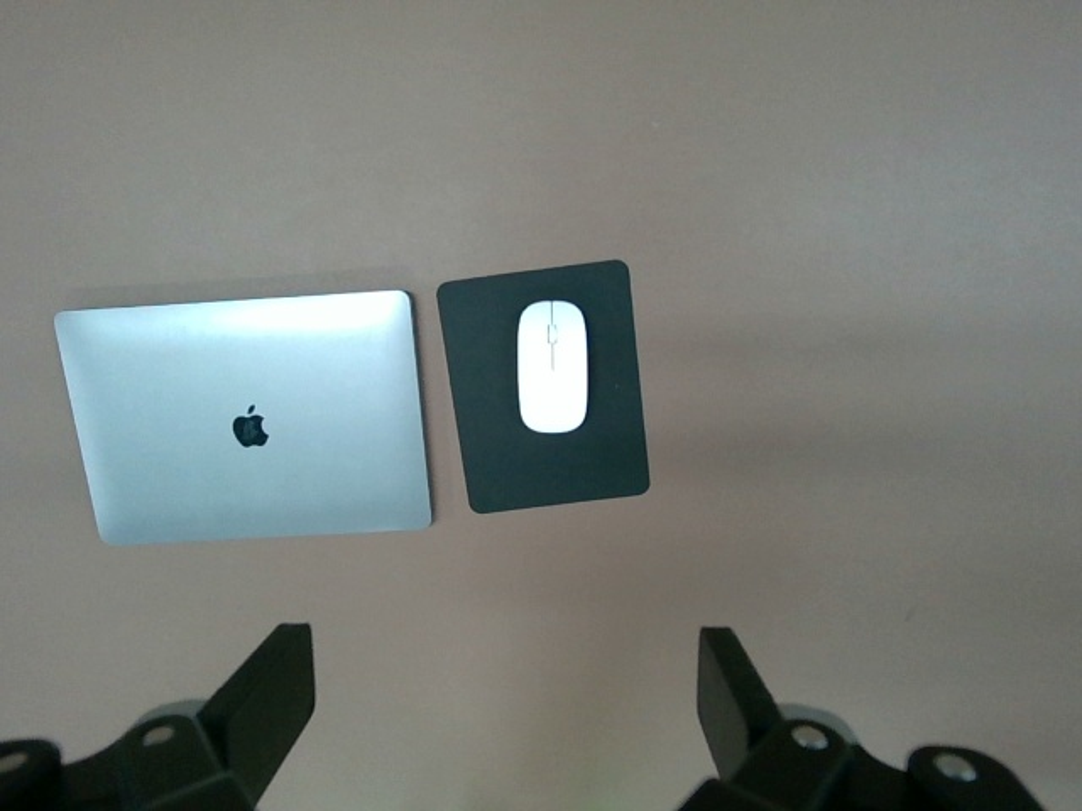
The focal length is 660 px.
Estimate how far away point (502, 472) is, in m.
0.588
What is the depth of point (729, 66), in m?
0.523
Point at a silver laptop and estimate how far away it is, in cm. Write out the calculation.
Pixel: (261, 418)
Edges: (76, 430), (420, 409)
Size in pixels = √((420 - 76)² + (430 - 409)²) = 345 px
Physical size ≈ 30.6 cm
Distance from the camera = focal length · physical size / size in pixels = 660 · 30.6 / 345 = 58.5 cm
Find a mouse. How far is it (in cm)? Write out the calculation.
Pixel: (553, 384)
Edges: (552, 301), (552, 433)
Size in pixels = 433 - 301 = 132 px
Physical size ≈ 11.1 cm
Distance from the camera = focal length · physical size / size in pixels = 660 · 11.1 / 132 = 55.5 cm
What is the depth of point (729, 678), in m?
0.127
